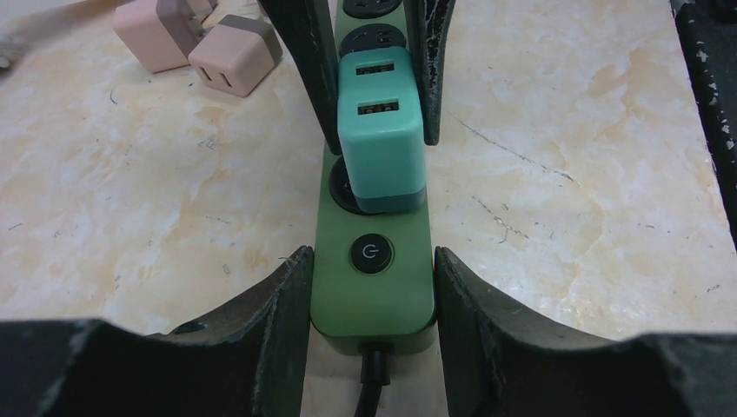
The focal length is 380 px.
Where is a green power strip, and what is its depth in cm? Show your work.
Position in the image: (372, 307)
Opposite edges: (315, 250), (431, 250)
Apparent size = 431 - 315 = 116 px
Actual size ≈ 4.3 cm
Depth = focal length · actual size / apparent size = 380 · 4.3 / 116 = 14.1 cm
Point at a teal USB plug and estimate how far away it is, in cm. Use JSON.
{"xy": [380, 115], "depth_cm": 11.2}
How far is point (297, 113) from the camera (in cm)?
23.0
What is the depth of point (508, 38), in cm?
24.0
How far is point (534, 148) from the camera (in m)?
0.19
